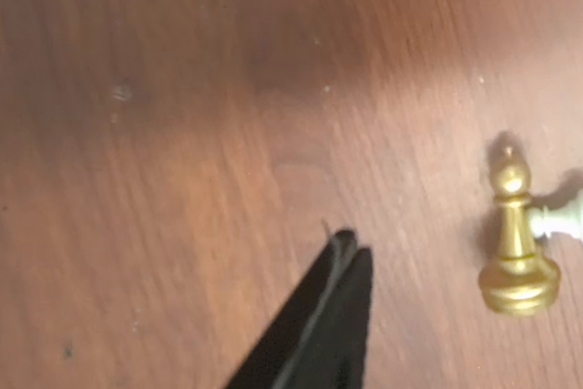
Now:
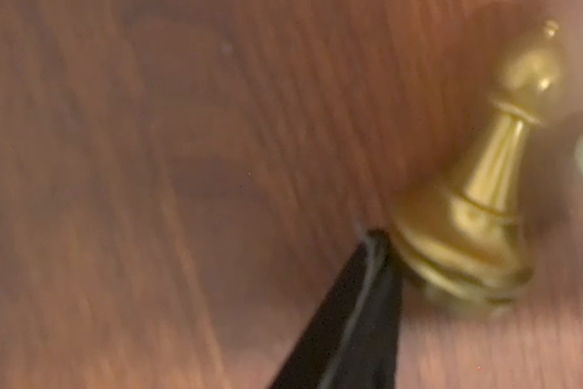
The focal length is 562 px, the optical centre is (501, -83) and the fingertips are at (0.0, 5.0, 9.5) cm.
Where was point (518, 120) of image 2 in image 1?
[513, 205]
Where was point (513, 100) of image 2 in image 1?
[507, 195]
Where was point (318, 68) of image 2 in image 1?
[376, 183]
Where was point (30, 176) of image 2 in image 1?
[218, 260]
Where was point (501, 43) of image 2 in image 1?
[477, 161]
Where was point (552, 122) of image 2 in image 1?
[524, 204]
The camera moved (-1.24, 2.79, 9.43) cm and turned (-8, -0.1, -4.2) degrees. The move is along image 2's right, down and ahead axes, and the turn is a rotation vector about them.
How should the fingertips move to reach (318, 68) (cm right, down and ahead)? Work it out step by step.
Match in image 1: (376, 183)
Lens distortion: small
Without the rotation = (376, 183) rotated by (8, 0.1, 4.2) degrees = (368, 83)
Parallax in x = 368 - 318 = 50 px
Pixels from centre = 368 - 501 = -133 px
Depth = (focal length * move right - pixels from centre * move ahead) / parallax = (562 * (-1.24) - (-133) * 9.43) / 50 = (-696.88 - (-1254.19)) / 50 = 557.31 / 50 = 11.1 cm
Right of the camera ~ -3.6 cm
Down from the camera ~ 2.8 cm
Offset = (right, down, depth) - fingertips = (-3.6, 2.8, 11.1) - (0.0, 5.0, 9.5) = (-3.6, -2.2, 1.6) cm
Is that point where the fingertips would close? no
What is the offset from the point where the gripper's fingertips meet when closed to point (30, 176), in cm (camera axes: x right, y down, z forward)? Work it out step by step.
Match in image 1: (218, 260)
Lens distortion: small
Without the rotation = (218, 260) rotated by (8, 0.1, 4.2) degrees = (218, 141)
Parallax in x = 218 - 30 = 188 px
Pixels from centre = 218 - 501 = -283 px
Depth = (focal length * move right - pixels from centre * move ahead) / parallax = (562 * (-1.24) - (-283) * 9.43) / 188 = (-696.88 - (-2668.69)) / 188 = 1971.81 / 188 = 10.5 cm
Right of the camera ~ -8.8 cm
Down from the camera ~ 4.6 cm
Offset = (right, down, depth) - fingertips = (-8.8, 4.6, 10.5) - (0.0, 5.0, 9.5) = (-8.8, -0.4, 1.0) cm
Is that point where the fingertips would close? no
